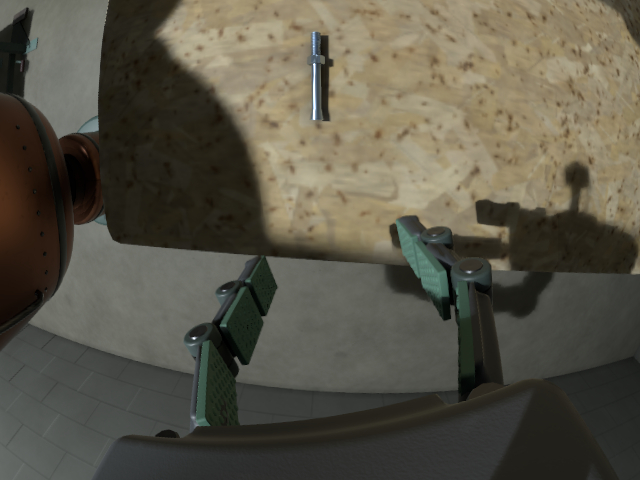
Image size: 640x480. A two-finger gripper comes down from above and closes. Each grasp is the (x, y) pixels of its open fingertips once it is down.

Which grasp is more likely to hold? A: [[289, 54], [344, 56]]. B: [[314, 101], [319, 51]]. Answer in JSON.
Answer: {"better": "A", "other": "too_narrow"}

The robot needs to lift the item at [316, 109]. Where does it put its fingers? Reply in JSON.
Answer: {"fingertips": [[299, 76], [334, 76]]}

